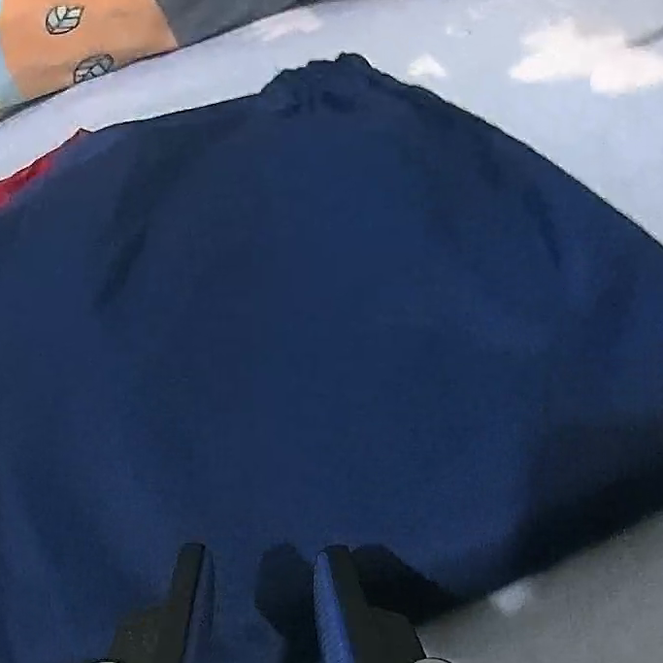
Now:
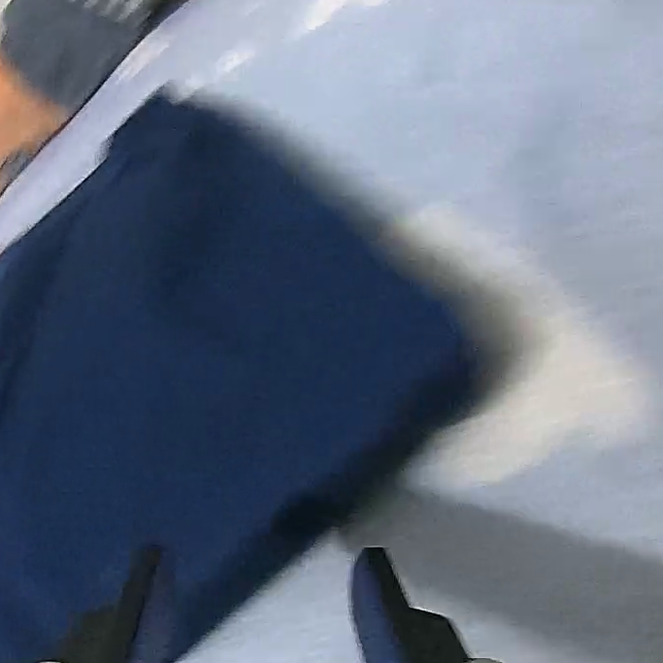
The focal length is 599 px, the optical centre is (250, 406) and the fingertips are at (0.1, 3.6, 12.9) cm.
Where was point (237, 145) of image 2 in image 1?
[490, 131]
